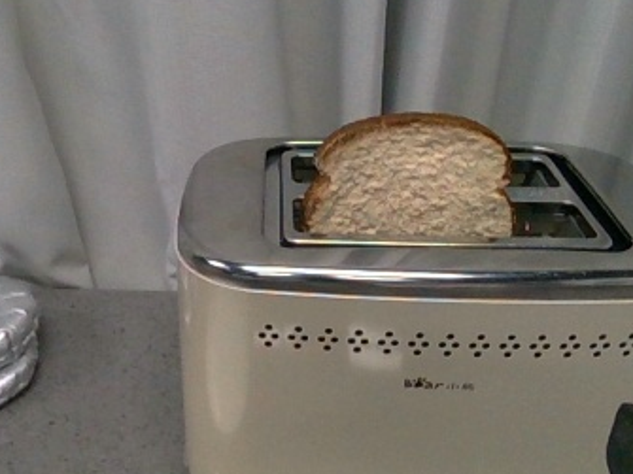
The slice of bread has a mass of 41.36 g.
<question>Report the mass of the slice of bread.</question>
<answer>41.36 g</answer>
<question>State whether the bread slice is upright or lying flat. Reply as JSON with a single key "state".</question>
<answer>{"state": "upright"}</answer>
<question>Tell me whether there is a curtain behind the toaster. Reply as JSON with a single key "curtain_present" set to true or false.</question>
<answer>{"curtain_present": true}</answer>
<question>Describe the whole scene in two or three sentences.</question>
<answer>A cream-colored toaster with a metallic top stands on a gray speckled surface, with a slice of brown-crusted bread sticking out of one slot. Pale curtains hang behind it. A shiny silvery object is partly visible at the left edge, and a dark object shows at the lower right edge.</answer>
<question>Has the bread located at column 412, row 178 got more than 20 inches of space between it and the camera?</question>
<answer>Nope.</answer>
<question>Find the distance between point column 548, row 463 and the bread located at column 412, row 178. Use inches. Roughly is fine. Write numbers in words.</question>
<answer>Six inches.</answer>
